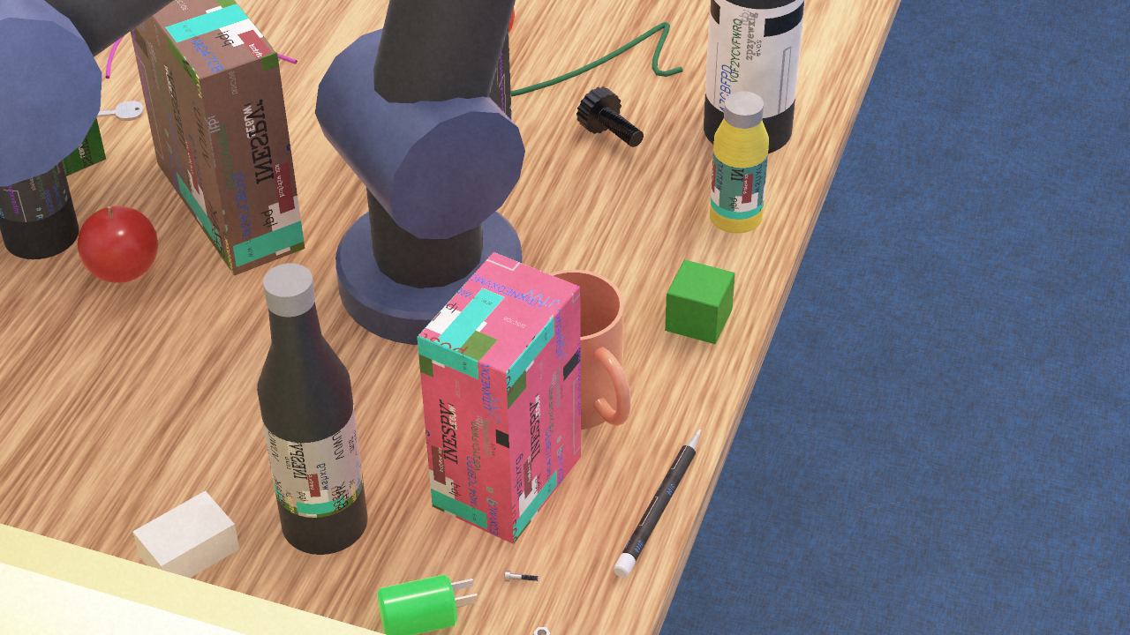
[INFO] camera-to-bolt at pixel x=606, y=115 distance: 1.60 meters
[INFO] the key at pixel x=124, y=111 vs the marker at pixel x=656, y=508 depth delta: 0.33 meters
[INFO] direct distance pixel x=397, y=86–the block at pixel x=699, y=302: 0.28 meters
[INFO] the block at pixel x=699, y=302 range from camera: 1.42 meters
[INFO] pixel x=306, y=256 camera depth: 1.52 meters
